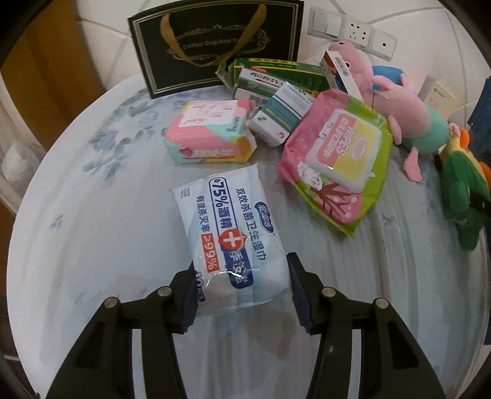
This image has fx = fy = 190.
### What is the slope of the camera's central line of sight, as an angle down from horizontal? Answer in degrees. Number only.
60

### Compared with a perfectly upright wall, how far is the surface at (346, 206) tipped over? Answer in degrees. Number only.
71

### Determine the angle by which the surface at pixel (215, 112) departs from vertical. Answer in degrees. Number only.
86

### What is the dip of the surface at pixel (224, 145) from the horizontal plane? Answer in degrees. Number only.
80

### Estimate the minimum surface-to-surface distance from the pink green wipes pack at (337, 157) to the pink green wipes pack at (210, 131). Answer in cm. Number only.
2.7

